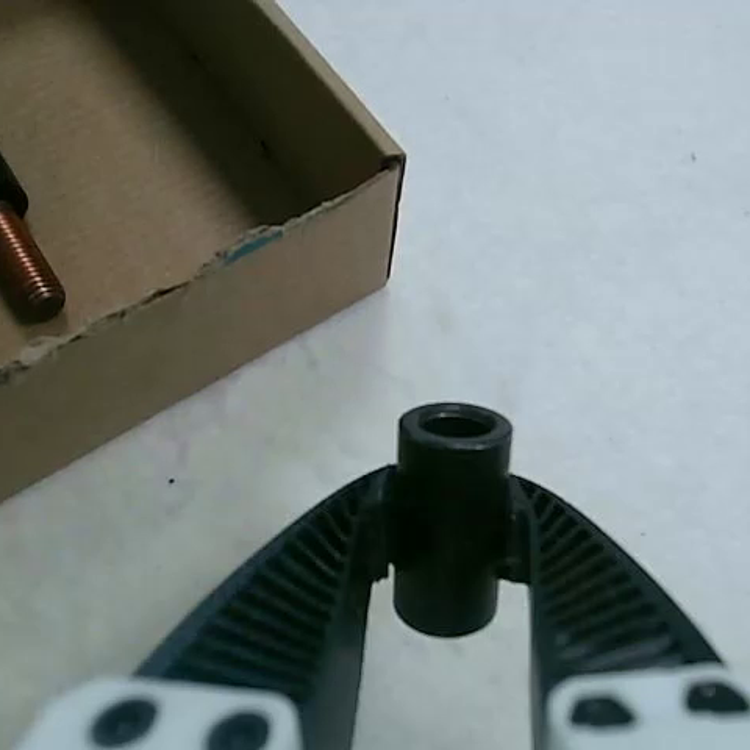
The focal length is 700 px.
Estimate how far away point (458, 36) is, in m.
0.256
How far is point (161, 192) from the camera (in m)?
0.217
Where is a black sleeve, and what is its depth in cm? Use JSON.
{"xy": [453, 507], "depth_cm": 12.1}
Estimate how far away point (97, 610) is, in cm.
16.3
